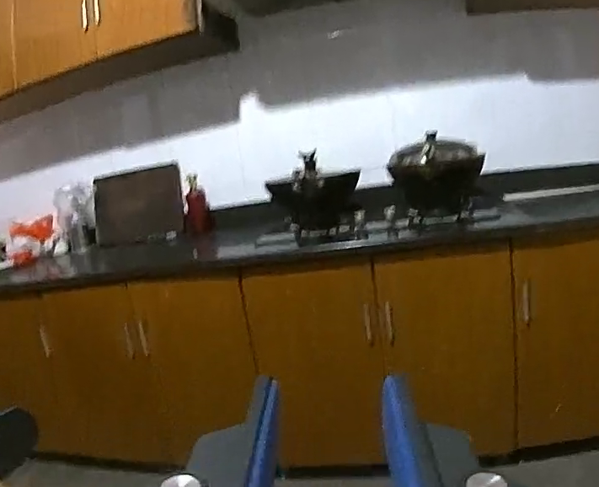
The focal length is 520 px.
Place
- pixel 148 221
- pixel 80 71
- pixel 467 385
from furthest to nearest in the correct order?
pixel 148 221 > pixel 80 71 > pixel 467 385

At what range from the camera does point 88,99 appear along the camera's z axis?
2.110 metres

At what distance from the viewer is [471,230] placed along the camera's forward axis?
1.310 m

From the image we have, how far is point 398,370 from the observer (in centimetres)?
141.4

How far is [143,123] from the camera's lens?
6.772ft

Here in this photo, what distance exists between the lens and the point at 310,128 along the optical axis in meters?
1.916

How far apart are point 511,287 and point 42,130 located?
209.0 centimetres

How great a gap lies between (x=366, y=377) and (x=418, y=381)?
14.8 centimetres

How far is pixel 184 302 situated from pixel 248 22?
111.8 cm

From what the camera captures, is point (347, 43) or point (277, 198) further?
point (347, 43)

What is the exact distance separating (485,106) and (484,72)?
13.1 centimetres

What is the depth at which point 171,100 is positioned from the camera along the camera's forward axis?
2.022m

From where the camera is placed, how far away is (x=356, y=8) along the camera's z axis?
1807 millimetres

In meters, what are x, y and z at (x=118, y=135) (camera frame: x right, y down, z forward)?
(-0.778, -0.466, 2.098)

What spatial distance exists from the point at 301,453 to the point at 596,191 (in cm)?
132.8

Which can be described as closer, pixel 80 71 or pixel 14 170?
pixel 80 71

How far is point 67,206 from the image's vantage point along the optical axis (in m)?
2.065

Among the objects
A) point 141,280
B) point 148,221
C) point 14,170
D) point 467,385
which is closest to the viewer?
point 467,385

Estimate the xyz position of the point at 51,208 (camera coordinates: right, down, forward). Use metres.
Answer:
(-1.158, -0.170, 2.225)

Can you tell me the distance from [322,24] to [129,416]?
1.583 meters

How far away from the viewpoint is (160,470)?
170.9 centimetres

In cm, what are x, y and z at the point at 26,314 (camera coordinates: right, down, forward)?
(-98.5, 24.5, 167.0)

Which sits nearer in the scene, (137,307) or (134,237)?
(137,307)
